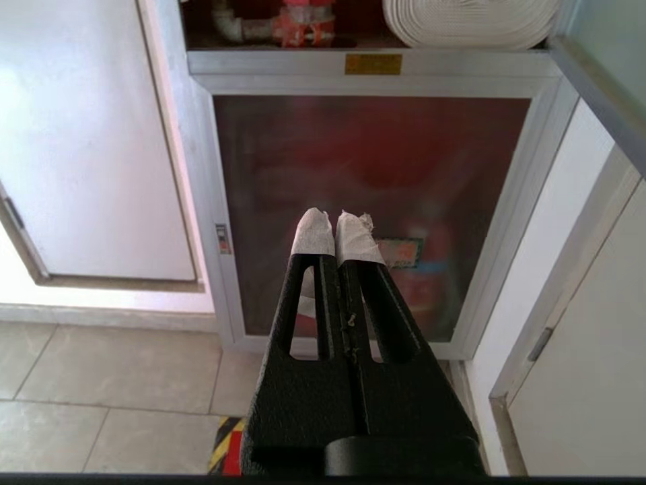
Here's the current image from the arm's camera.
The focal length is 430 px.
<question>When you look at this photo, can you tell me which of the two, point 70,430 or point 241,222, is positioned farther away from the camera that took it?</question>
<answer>Point 70,430 sits farther back.</answer>
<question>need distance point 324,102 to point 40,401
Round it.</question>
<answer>That's roughly 48in.</answer>
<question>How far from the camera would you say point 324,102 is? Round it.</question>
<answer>It's 30in away.</answer>
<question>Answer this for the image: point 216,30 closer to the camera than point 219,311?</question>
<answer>Yep.</answer>
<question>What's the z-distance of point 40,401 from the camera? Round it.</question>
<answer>I'd say 49in.</answer>
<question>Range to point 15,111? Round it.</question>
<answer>It's roughly 40in from the lens.</answer>
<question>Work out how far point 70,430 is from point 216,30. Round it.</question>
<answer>My estimate is 45in.</answer>
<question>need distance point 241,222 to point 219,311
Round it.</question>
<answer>Just about 12in.</answer>
